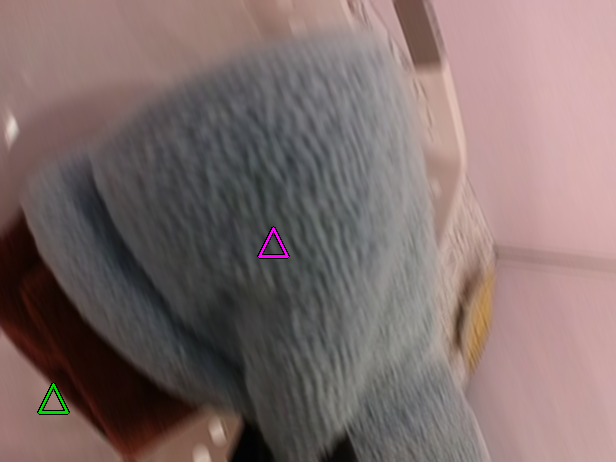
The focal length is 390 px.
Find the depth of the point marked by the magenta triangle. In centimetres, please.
I'd say 5.5 cm.
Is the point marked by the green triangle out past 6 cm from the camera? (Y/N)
Y
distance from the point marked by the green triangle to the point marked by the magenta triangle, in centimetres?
About 11.9 cm apart.
